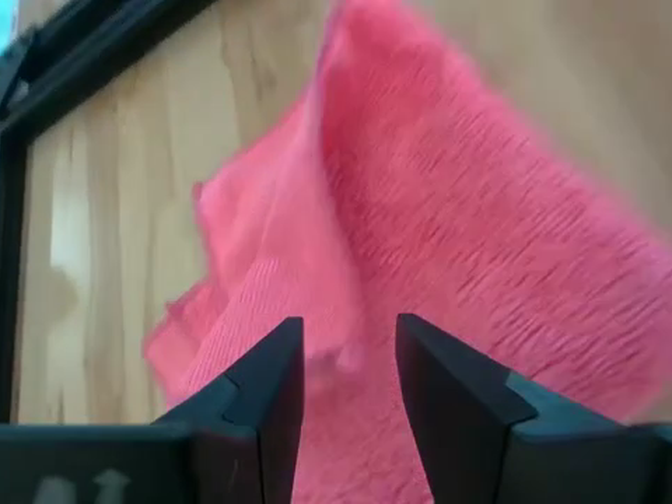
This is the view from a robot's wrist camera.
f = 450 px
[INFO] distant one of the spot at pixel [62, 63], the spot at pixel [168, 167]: the spot at pixel [62, 63]
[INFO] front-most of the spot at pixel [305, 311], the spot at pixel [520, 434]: the spot at pixel [520, 434]
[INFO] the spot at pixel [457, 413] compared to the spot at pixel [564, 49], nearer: the spot at pixel [457, 413]
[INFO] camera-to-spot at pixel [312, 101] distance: 0.178m
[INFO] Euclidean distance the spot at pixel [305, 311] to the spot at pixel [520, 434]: 0.110m
